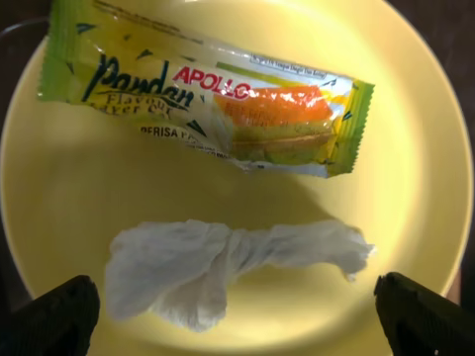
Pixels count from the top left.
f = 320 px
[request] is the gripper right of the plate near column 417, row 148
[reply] no
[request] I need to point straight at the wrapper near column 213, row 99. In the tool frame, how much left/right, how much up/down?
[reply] left: 0.3 inches, then up: 1.7 inches
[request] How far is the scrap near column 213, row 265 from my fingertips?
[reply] 1.0 inches
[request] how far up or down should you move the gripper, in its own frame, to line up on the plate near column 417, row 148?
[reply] up: 0.8 inches
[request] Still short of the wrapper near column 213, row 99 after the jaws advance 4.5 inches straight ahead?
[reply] no
